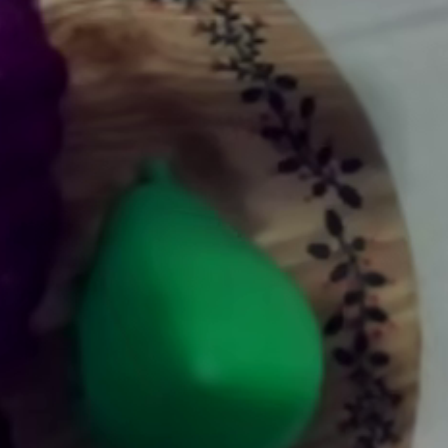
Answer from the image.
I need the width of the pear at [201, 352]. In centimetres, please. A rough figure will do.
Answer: 6 centimetres
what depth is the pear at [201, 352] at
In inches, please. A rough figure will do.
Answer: 6 inches
